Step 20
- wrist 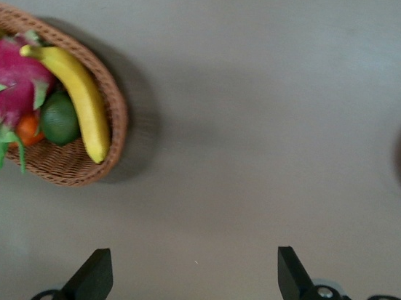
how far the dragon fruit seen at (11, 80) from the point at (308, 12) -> Approx. 17.0 inches
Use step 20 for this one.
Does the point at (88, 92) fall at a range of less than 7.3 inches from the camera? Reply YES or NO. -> NO
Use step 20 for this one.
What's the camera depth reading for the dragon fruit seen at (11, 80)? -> Approx. 16.2 inches
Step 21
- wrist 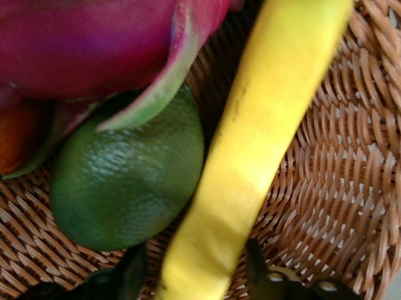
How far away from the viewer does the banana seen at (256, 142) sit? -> Approx. 4.9 inches
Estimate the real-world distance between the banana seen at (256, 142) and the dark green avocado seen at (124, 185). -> Approx. 2.3 inches
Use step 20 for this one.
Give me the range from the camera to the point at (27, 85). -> Approx. 16.6 inches
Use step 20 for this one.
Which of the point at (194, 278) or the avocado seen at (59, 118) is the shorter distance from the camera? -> The avocado seen at (59, 118)
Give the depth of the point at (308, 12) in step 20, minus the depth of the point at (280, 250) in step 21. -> 8.7 inches
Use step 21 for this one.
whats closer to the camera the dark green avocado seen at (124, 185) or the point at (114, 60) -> The point at (114, 60)
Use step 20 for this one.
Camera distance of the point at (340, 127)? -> Approx. 16.4 inches
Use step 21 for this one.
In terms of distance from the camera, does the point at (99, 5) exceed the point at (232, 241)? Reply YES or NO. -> NO
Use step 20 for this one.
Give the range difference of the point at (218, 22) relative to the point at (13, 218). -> Approx. -9.0 inches
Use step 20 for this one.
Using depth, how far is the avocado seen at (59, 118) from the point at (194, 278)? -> Approx. 15.5 inches
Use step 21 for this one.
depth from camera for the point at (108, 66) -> Approx. 3.5 inches
